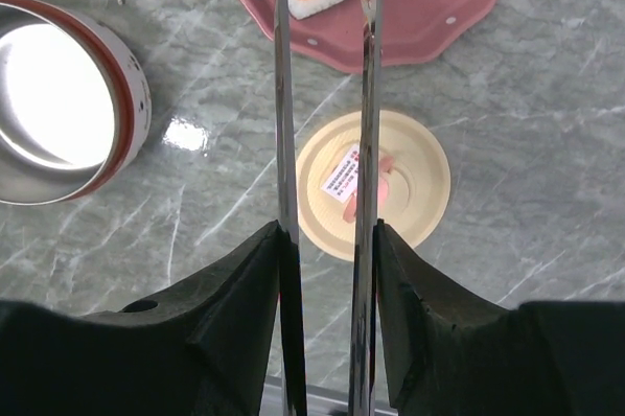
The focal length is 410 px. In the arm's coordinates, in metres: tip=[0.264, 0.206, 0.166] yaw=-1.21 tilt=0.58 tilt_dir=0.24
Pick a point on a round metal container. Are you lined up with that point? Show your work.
Round metal container: at (75, 99)
Spot straight below the gripper: (319, 147)
Error right in the image ≈ -0.159 m
Error up in the image ≈ 0.033 m
Image right, in the arm's axes = (cos(yaw), sin(yaw)) = (cos(-1.21), sin(-1.21)) = (0.353, -0.936)
Image up, in the arm's axes = (-sin(yaw), cos(yaw)) = (0.936, 0.353)
Move = error right × image right + error up × image up = -0.159 × (0.353, -0.936) + 0.033 × (0.936, 0.353) = (-0.025, 0.160) m
New position = tip + move = (0.264, 0.206) + (-0.025, 0.160) = (0.239, 0.366) m
Distance to move = √((-0.025)² + 0.160²) = 0.162 m
Lined up (within 0.02 m)? 0.162 ≥ 0.02, so no
